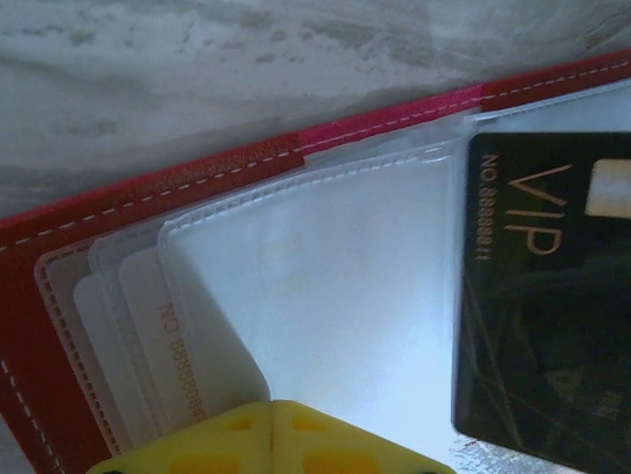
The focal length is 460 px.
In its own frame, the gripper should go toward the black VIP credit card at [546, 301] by 5.6 cm to the right and 2.3 cm up.
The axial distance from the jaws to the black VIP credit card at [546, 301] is 1.1 cm.
